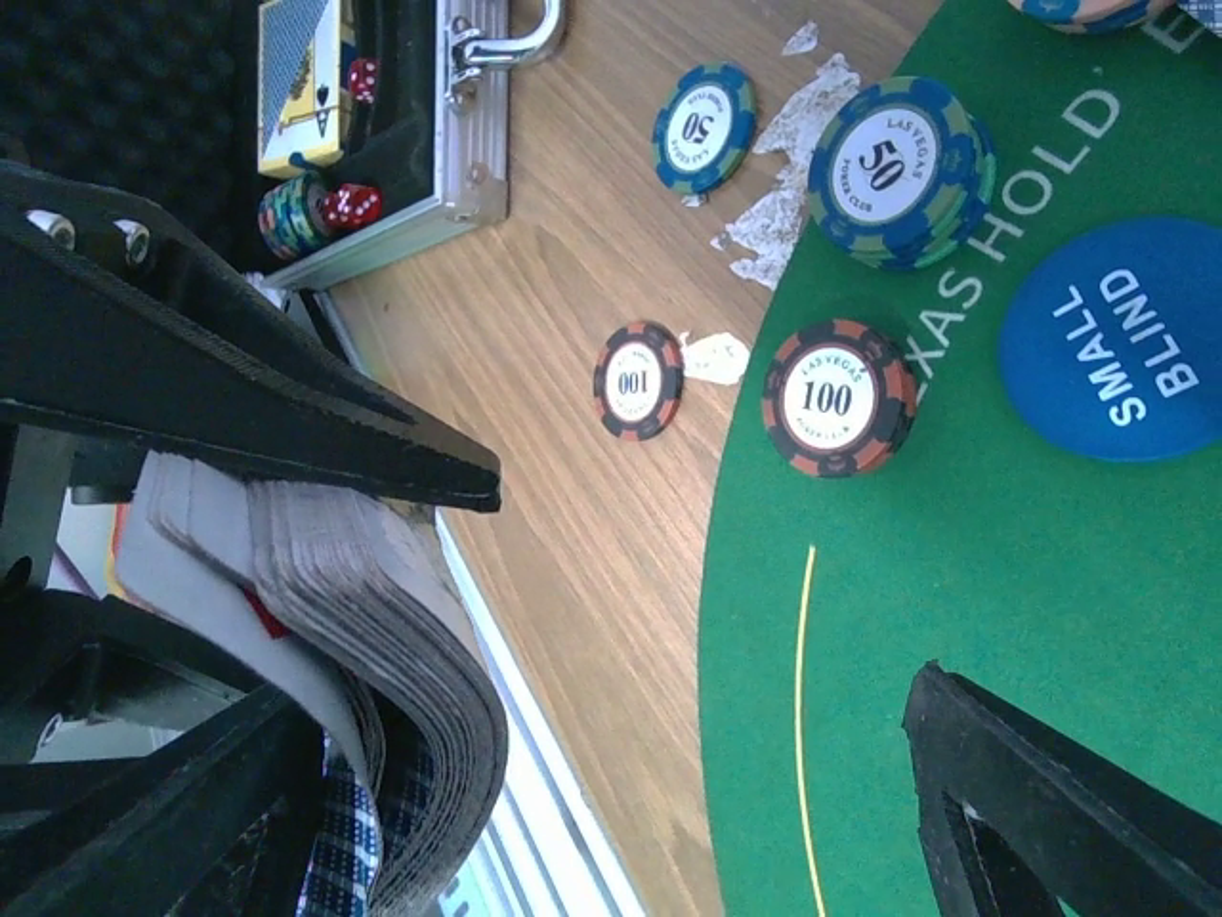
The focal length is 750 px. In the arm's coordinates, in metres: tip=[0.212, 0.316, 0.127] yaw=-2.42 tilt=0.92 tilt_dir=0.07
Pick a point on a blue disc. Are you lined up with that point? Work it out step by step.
Blue disc: pixel (1110, 348)
Where the gripper would land if lowered vertically: (617, 718)
Gap right in the image ~ 0.032 m
Gap up in the image ~ 0.057 m
Image right, in the arm's axes = (cos(yaw), sin(yaw)) = (cos(-2.42), sin(-2.42)) = (-0.751, -0.661)
Image up, in the arm's axes = (-sin(yaw), cos(yaw)) = (0.661, -0.751)
Move = gap right * image right + gap up * image up = 0.032 * (-0.751, -0.661) + 0.057 * (0.661, -0.751) = (0.014, -0.064) m
Goal = tip + move = (0.212, 0.316) + (0.014, -0.064) = (0.226, 0.252) m
Length of the move = sqrt(0.014**2 + (-0.064)**2) = 0.066 m
Lined up (within 0.02 m)? 0.066 >= 0.02, so no
